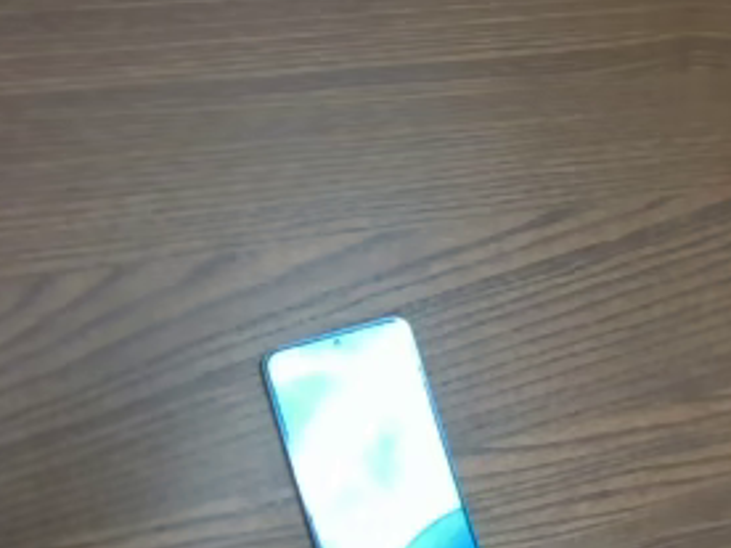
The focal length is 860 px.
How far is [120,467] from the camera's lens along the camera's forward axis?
1.336 feet

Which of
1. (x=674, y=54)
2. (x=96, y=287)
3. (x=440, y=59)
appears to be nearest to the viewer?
(x=96, y=287)

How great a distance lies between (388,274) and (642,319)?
14.9 centimetres

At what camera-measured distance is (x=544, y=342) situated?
46.1 cm

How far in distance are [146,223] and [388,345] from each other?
0.131 metres

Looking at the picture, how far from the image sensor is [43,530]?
39.5 cm

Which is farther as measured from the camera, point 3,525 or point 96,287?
point 96,287

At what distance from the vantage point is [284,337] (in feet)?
1.433

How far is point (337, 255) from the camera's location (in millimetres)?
453

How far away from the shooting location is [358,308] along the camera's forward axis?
44.7cm

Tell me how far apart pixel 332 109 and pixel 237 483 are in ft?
0.658

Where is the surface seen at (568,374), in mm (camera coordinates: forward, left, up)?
(459, -111, -55)

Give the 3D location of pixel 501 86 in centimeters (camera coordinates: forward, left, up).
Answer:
(49.8, -7.9, 10.8)

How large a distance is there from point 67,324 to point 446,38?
254 millimetres

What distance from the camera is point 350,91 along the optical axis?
1.573 feet

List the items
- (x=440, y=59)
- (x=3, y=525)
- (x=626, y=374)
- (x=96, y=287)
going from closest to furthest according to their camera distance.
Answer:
(x=3, y=525)
(x=96, y=287)
(x=626, y=374)
(x=440, y=59)

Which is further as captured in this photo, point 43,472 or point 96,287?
point 96,287

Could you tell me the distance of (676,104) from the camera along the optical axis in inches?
20.42

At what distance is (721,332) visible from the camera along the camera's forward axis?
0.484 meters

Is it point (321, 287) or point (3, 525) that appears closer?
point (3, 525)

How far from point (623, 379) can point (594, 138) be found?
0.472 ft

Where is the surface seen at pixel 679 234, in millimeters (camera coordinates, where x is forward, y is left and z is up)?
(495, -187, 24)

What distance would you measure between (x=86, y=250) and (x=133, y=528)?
0.132 meters
